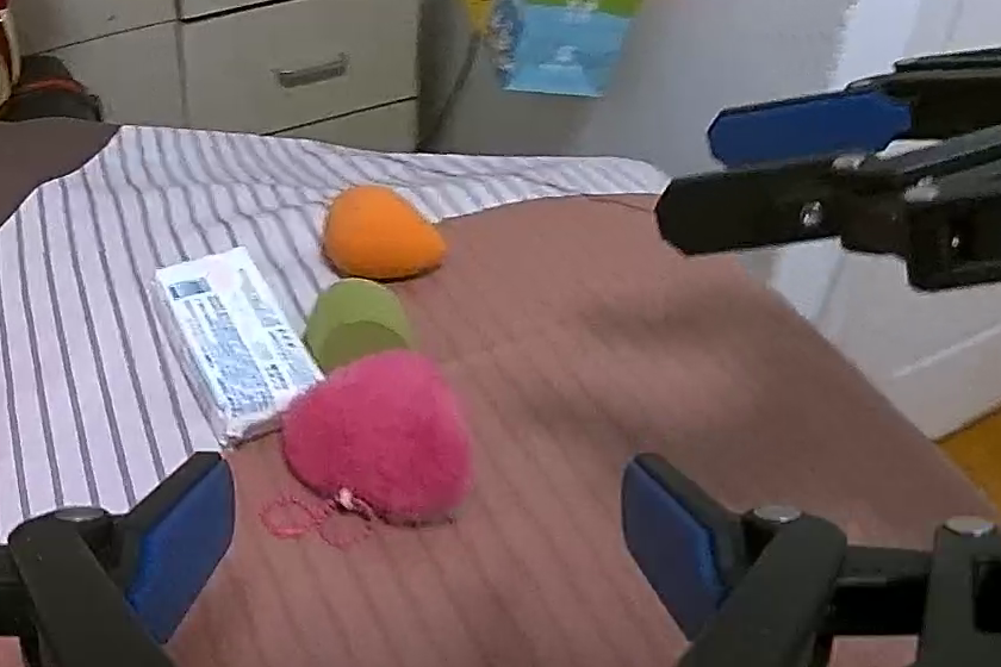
1. Which way should the gripper drift, right or left, to steer clear of the white tissue pack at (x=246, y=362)?
right
2. As a diptych made by cutting this image in two, which panel shows the white tissue pack, left or right?
left
